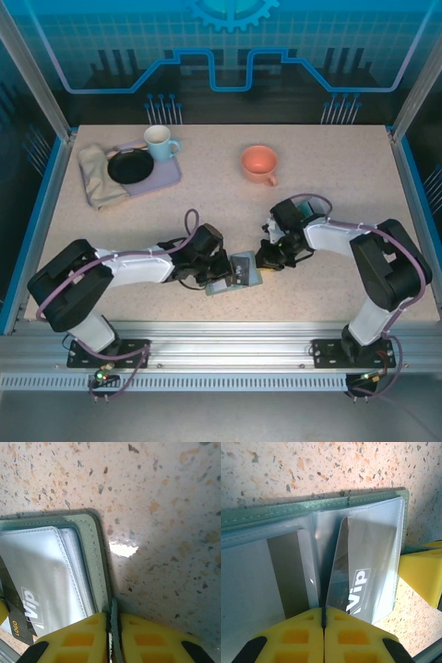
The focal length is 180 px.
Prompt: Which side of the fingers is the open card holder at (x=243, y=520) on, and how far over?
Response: 3.3 cm left

